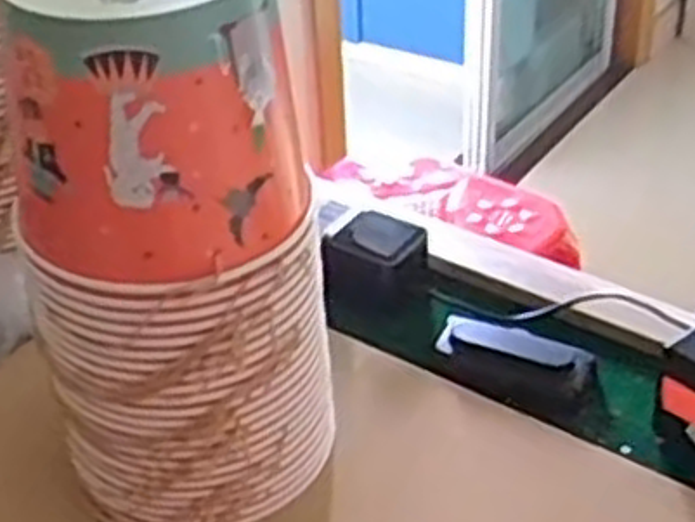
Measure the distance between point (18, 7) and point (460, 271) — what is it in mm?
432

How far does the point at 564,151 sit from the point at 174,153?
2254 millimetres

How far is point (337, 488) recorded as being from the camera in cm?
63.2

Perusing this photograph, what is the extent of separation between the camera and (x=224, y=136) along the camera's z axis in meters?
0.508

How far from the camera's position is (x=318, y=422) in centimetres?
65.9

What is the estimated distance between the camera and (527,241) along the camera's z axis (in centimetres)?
117.3

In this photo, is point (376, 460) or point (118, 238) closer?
point (118, 238)

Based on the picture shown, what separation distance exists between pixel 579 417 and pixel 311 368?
0.186 metres

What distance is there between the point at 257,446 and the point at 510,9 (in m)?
1.834

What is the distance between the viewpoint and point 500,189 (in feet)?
3.926

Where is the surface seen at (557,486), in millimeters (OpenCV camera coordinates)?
(121, 130, 640)

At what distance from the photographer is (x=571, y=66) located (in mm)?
2586

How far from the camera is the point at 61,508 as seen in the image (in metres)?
0.672

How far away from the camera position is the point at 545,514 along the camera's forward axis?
624mm

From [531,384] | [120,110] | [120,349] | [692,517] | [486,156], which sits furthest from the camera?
[486,156]

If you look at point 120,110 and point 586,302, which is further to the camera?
point 586,302

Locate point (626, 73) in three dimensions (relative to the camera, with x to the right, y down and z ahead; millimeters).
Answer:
(682, -459, 2740)

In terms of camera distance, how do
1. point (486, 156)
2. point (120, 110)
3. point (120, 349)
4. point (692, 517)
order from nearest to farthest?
point (120, 110), point (120, 349), point (692, 517), point (486, 156)

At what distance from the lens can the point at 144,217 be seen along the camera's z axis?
0.509 meters

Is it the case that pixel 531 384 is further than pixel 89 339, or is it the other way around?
pixel 531 384

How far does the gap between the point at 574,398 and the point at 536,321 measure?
0.077 m

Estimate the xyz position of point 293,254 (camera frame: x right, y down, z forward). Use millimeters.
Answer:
(-28, -3, 559)

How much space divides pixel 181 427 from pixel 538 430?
0.766 ft
